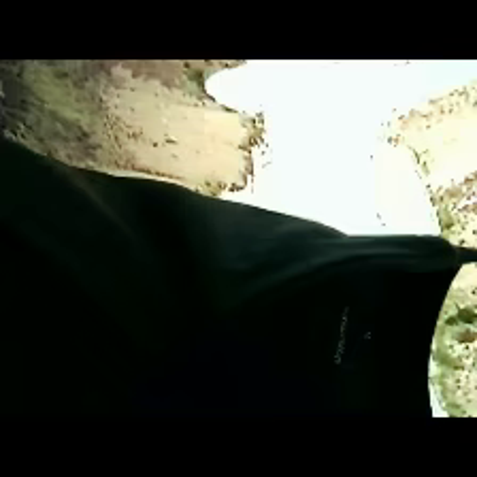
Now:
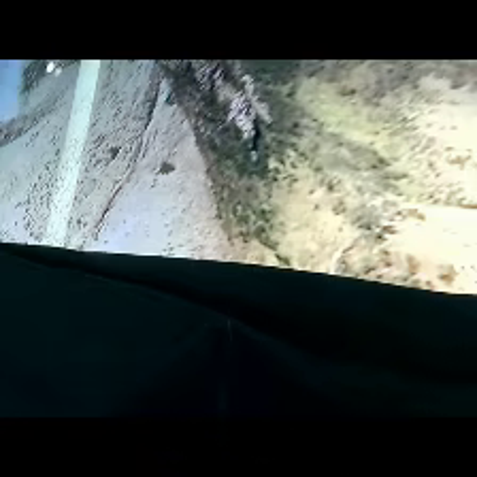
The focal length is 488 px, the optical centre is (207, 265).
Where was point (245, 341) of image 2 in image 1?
on the gripper
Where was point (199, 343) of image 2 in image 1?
on the gripper
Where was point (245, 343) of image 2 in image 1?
on the gripper
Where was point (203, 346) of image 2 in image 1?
on the gripper
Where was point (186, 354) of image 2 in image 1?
on the gripper
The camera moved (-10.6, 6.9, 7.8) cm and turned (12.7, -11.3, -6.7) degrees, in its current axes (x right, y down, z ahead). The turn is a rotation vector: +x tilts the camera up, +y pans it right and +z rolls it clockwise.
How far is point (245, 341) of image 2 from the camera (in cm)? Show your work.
Same point in image 1: it moves with the camera, so can't triangulate
Depth by eye ≈ 14.4 cm
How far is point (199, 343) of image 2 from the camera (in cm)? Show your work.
Same point in image 1: it moves with the camera, so can't triangulate
Depth by eye ≈ 14.3 cm
